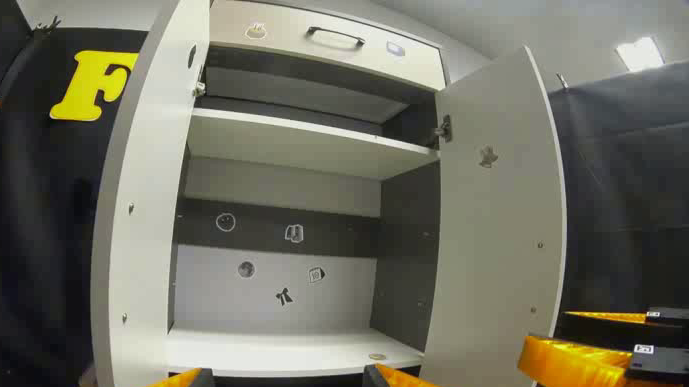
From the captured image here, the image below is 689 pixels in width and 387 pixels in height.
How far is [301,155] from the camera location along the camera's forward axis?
70.1cm

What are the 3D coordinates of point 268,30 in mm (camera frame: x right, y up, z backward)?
(-135, 377, -556)

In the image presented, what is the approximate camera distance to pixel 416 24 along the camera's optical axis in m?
1.91

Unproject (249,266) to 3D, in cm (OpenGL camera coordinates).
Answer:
(-22.1, -19.5, -70.8)

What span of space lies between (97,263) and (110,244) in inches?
0.72

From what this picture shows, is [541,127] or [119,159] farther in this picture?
[541,127]

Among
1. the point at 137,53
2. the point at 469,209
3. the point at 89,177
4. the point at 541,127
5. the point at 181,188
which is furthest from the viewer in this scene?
the point at 137,53

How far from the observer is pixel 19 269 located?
0.54m

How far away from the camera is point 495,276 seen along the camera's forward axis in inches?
17.29

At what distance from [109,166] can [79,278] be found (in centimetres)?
82.5

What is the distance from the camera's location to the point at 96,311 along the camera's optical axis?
0.15 m

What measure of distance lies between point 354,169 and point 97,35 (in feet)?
3.68

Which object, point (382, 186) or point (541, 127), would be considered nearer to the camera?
point (541, 127)

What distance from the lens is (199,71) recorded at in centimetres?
46.5

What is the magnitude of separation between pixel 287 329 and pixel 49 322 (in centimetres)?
74.0

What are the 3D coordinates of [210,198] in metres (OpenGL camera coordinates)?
(-0.314, -0.010, -0.705)

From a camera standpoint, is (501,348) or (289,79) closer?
(501,348)

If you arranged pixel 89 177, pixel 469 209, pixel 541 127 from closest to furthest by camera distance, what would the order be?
pixel 541 127
pixel 469 209
pixel 89 177

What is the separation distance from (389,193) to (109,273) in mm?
714

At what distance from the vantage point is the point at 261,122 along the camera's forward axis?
525 millimetres

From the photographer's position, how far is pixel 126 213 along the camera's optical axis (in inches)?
7.95

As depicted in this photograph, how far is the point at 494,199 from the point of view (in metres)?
0.48

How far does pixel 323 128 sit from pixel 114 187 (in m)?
0.42
